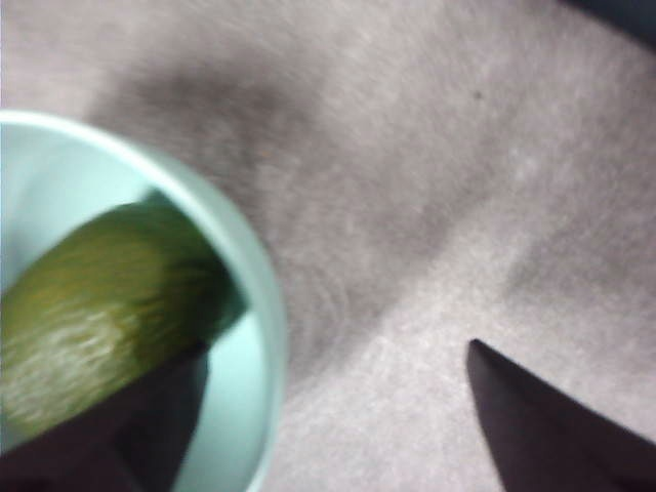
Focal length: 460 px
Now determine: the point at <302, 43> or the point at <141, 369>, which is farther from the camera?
point at <302, 43>
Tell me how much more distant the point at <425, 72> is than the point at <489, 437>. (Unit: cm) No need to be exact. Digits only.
3
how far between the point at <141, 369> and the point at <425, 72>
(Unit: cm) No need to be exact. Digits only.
11
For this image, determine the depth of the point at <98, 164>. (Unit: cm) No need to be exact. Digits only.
13
